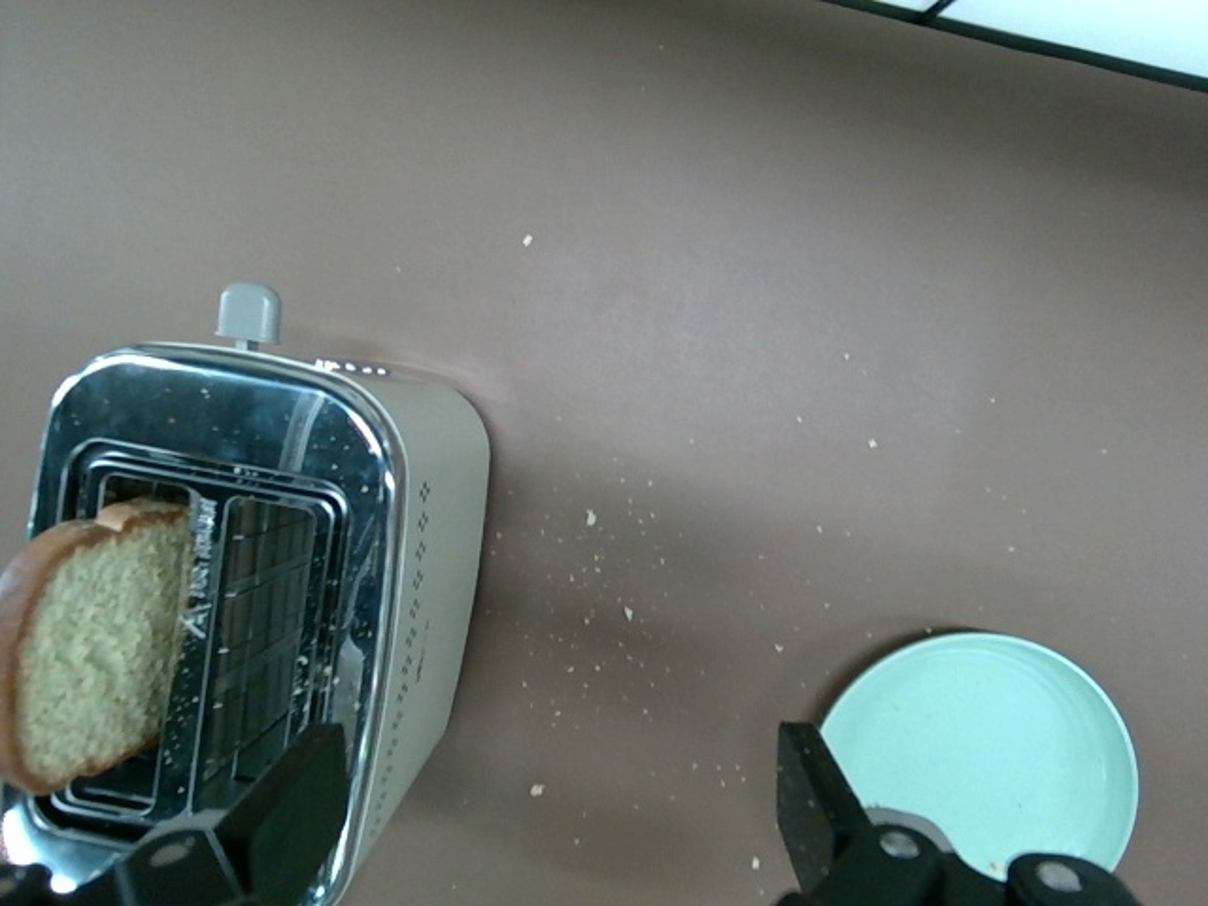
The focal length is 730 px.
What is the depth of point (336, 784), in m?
0.146
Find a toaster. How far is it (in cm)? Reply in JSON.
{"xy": [329, 476], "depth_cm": 28.3}
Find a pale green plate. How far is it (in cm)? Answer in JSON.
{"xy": [984, 735], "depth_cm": 45.8}
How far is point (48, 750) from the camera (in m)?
0.264
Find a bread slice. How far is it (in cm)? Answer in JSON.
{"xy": [95, 593], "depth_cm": 27.2}
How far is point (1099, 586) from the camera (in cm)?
45.2
